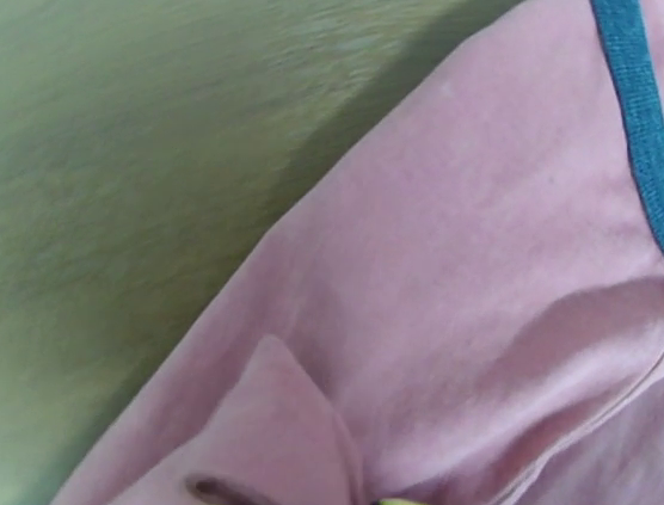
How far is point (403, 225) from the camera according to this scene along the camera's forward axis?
0.382 ft

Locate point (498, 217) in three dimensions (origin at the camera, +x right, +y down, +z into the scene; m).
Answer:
(0.040, -0.008, 0.116)

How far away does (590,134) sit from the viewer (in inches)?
4.64

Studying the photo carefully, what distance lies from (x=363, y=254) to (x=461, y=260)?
23mm

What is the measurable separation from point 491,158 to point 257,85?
0.205 feet

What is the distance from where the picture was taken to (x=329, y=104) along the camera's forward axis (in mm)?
128

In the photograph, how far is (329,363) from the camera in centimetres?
11.7

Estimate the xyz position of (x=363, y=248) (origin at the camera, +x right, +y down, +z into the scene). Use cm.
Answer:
(0.7, -0.1, 11.7)

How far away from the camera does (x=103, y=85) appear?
12.4 centimetres

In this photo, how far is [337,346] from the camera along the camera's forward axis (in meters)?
0.12

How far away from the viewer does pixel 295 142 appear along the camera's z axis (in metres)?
0.13

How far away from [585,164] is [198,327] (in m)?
0.11

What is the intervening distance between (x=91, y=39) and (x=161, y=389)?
100 millimetres

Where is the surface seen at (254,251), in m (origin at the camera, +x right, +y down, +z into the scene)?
(-0.019, 0.000, 0.121)

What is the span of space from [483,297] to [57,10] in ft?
0.48

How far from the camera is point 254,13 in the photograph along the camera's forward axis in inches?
4.93

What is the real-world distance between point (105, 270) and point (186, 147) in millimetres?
40

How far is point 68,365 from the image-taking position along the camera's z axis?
0.13 m
